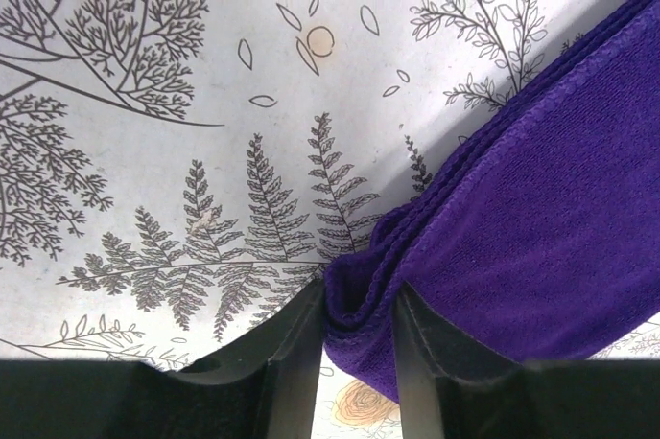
How far from the tips of my gripper is the deep purple terry towel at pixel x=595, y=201?
(1) 147 millimetres
(2) 97 millimetres
Answer:
2
